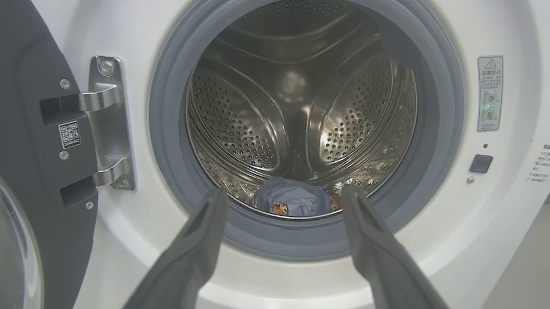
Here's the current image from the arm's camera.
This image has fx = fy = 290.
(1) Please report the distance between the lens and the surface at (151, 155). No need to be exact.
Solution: Looks like 30cm.
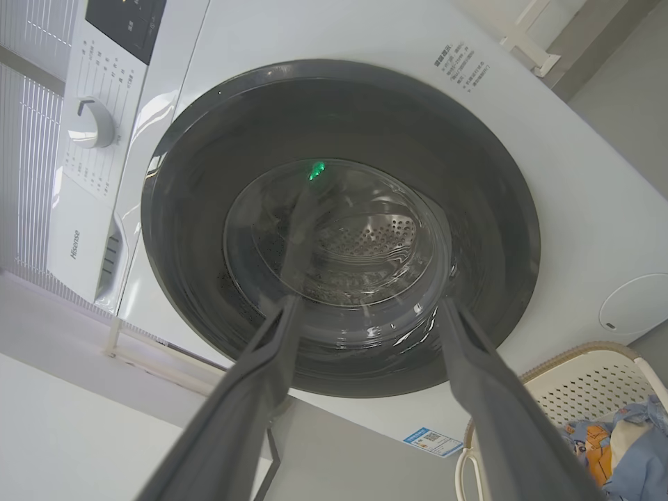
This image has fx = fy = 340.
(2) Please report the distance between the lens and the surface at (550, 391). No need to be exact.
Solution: Looks like 46cm.
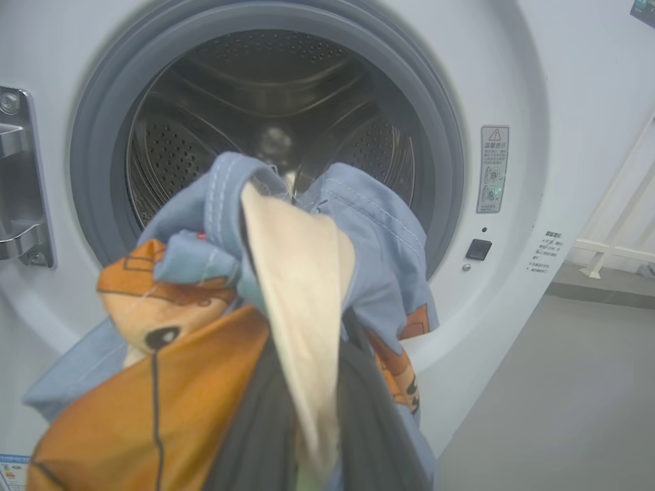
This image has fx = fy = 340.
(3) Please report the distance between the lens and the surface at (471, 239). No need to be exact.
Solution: Looks like 33cm.
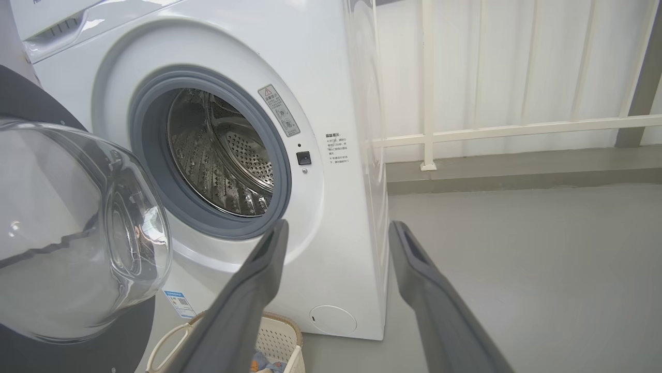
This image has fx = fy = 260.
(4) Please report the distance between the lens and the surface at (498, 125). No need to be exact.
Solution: Looks like 108cm.
